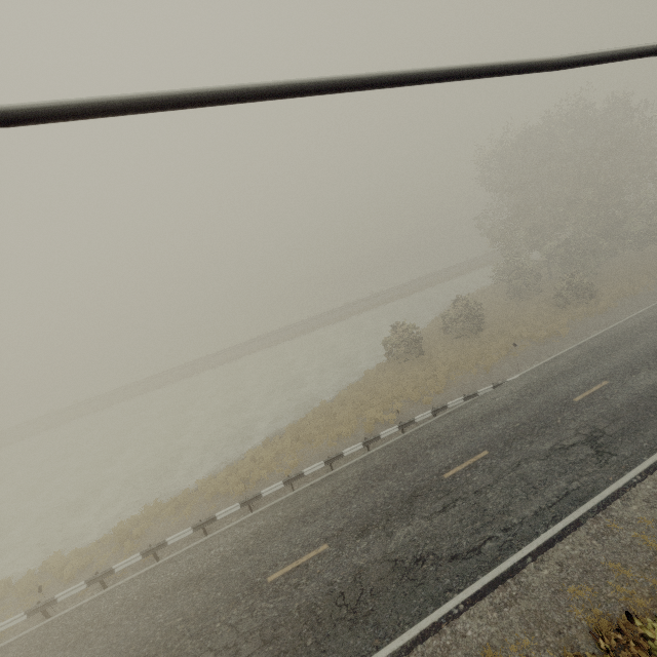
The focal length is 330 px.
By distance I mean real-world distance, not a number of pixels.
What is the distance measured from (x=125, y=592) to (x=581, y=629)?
14681 mm

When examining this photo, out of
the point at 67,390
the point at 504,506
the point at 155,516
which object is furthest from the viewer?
the point at 67,390

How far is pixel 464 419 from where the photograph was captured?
16.2 meters

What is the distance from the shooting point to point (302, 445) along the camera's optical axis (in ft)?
60.2

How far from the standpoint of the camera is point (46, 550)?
17.3 m

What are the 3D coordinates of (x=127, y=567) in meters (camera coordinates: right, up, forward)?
(-8.46, -10.06, 13.85)

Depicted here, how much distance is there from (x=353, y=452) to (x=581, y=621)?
1003 centimetres

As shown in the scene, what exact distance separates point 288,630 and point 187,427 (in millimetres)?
20643

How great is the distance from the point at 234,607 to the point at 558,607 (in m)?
9.31

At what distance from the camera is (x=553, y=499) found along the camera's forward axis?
10.9 m

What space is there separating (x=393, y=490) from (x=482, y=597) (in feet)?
15.1

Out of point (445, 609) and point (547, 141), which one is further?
point (547, 141)

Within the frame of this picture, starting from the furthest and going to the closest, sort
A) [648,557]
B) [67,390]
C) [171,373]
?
[67,390]
[171,373]
[648,557]

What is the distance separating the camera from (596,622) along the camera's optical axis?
7848mm

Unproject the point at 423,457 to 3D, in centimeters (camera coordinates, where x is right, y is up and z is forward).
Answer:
(418, -567, 1446)

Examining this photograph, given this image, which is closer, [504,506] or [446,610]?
[446,610]

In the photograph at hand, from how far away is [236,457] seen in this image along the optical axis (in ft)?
65.8

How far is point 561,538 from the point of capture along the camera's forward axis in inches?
386

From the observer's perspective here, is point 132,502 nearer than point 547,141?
Yes

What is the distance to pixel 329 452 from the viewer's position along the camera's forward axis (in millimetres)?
17297
